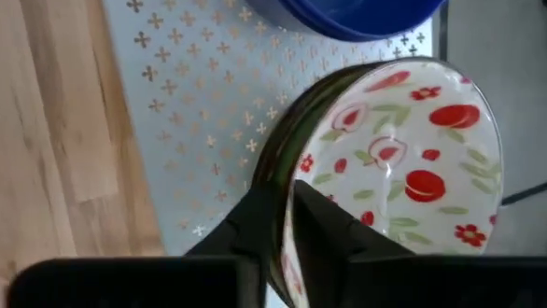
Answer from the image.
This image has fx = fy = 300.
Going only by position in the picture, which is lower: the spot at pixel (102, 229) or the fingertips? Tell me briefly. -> In the picture, the spot at pixel (102, 229) appears lower than the fingertips.
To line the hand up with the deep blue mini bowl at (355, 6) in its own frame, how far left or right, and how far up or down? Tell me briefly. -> It's 4.8 cm to the right and 6.7 cm up.
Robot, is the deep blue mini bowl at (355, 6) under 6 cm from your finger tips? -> no
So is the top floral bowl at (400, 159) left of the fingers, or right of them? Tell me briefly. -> It's right for the top floral bowl at (400, 159).
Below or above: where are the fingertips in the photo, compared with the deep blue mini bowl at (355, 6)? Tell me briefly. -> The fingertips appear below the deep blue mini bowl at (355, 6) in the photo.
